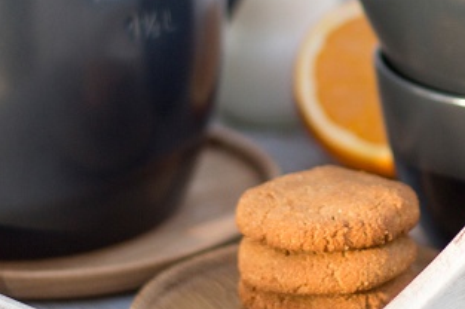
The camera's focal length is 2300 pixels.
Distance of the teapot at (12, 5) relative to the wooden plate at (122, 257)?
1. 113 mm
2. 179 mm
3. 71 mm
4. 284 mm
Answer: 1. 113 mm
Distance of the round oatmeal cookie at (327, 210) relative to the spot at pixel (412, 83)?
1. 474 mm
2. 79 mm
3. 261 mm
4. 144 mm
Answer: 2. 79 mm
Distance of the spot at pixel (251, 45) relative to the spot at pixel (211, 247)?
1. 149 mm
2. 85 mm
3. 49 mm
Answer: 1. 149 mm
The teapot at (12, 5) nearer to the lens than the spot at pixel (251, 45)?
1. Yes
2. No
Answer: 1. Yes
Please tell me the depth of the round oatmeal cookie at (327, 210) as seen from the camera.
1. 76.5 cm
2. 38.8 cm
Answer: 1. 76.5 cm
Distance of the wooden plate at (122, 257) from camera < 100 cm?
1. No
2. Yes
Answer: 2. Yes
